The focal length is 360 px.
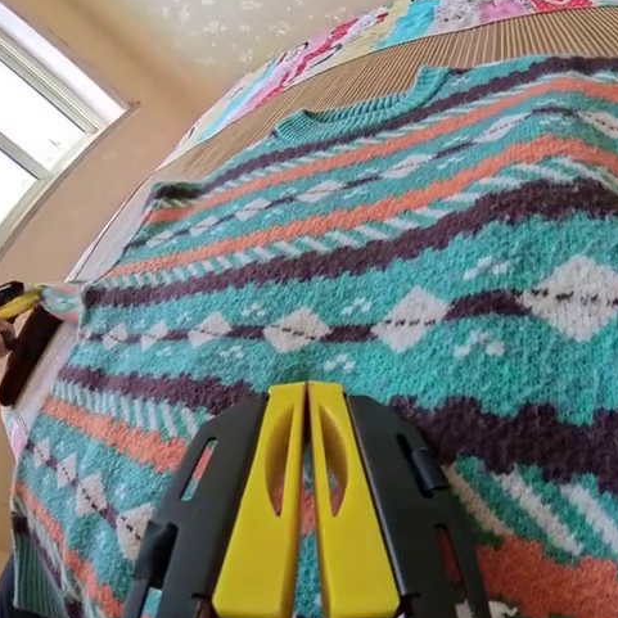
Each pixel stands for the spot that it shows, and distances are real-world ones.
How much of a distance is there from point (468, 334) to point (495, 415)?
3.6 cm

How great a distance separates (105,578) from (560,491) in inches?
8.86

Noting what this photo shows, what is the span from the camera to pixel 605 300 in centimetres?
10.4

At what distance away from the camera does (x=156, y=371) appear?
24.8cm

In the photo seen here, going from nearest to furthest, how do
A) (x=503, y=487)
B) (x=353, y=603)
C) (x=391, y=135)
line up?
(x=353, y=603) → (x=503, y=487) → (x=391, y=135)

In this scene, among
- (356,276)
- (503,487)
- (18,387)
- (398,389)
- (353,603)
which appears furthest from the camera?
(18,387)

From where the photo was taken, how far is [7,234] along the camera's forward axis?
4.232ft

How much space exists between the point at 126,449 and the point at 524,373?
23.4 cm

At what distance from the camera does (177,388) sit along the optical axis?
219mm

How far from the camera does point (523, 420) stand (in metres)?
0.10

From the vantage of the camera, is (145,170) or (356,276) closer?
(356,276)

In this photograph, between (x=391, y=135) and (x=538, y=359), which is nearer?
(x=538, y=359)

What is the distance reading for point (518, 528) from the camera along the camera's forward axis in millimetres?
80

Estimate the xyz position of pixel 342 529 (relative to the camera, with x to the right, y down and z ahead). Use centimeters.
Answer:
(0.7, 4.5, 6.5)

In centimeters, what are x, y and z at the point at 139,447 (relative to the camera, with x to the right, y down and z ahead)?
(-11.1, 8.5, 20.4)

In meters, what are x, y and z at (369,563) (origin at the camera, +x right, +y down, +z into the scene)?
(0.012, 0.049, 0.058)

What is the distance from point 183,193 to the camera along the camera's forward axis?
0.48 m

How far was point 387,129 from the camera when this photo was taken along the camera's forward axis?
1.019ft

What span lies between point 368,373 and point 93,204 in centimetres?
178.7

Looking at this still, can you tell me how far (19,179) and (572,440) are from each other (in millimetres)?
2075

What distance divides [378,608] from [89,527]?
22.5cm

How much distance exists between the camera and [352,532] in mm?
65
